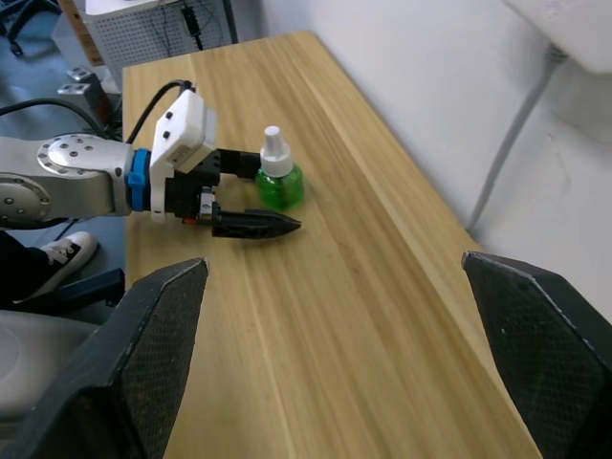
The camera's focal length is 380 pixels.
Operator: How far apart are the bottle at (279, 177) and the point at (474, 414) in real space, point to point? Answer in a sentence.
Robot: I get 23.4 centimeters.
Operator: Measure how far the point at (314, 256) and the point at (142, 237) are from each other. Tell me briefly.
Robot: Somewhere around 15.6 centimeters.
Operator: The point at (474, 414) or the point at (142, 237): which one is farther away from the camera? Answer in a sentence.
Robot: It's the point at (142, 237).
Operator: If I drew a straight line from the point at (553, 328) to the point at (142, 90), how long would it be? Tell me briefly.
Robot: 51.1 centimeters or so.
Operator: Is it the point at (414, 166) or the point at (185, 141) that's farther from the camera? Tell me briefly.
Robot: Farther: the point at (414, 166)
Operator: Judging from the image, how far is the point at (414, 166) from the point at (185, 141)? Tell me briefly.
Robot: About 22.0 centimeters apart.
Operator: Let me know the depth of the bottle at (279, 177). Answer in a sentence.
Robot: Its depth is about 33.9 centimeters.
